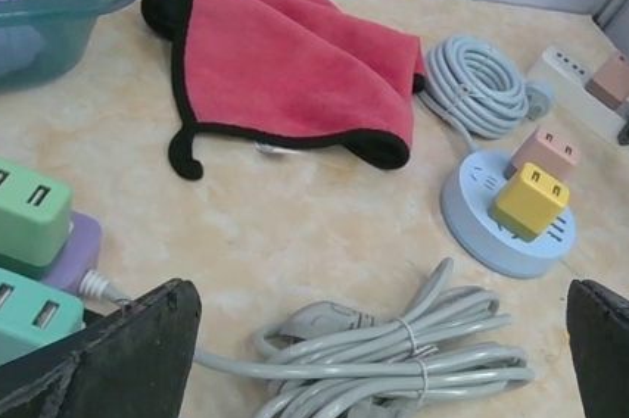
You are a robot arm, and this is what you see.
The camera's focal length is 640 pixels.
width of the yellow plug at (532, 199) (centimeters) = 4
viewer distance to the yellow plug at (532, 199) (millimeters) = 446
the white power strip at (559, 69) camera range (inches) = 27
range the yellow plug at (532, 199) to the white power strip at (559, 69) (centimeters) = 30
